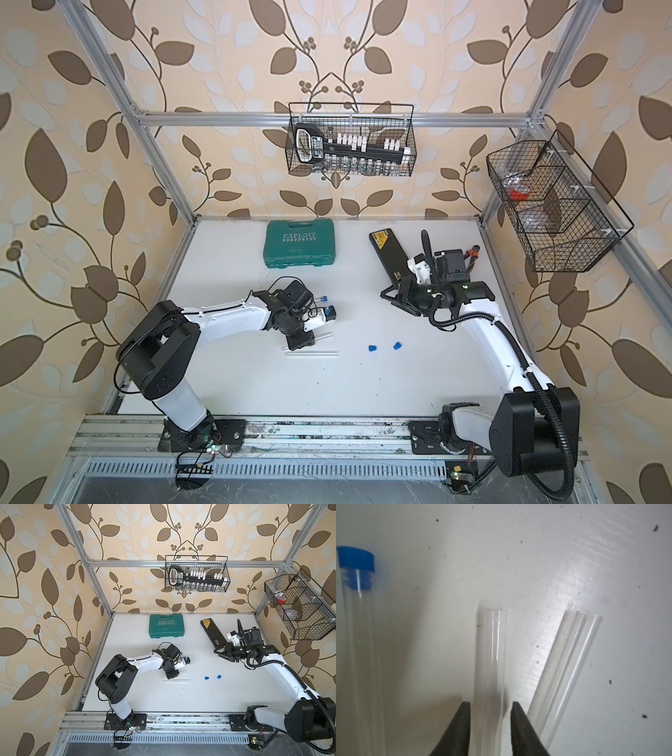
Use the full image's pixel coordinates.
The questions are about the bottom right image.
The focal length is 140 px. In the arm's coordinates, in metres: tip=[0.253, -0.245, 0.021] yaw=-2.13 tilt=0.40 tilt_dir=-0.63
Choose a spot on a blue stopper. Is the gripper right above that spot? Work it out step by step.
Blue stopper: at (355, 558)
Going straight down, the gripper lands at: (491, 702)
Error right in the image ≈ -0.077 m
Error up in the image ≈ 0.090 m
Image right, in the arm's axes = (cos(yaw), sin(yaw)) = (cos(-2.13), sin(-2.13)) = (-0.531, -0.848)
Image up, in the arm's axes = (-sin(yaw), cos(yaw)) = (0.848, -0.531)
Move = error right × image right + error up × image up = -0.077 × (-0.531, -0.848) + 0.090 × (0.848, -0.531) = (0.117, 0.018) m
New position = tip + move = (0.253, -0.245) + (0.117, 0.018) = (0.370, -0.227) m
Distance to move = √(0.117² + 0.018²) = 0.118 m
Lined up (within 0.02 m)? 0.118 ≥ 0.02, so no
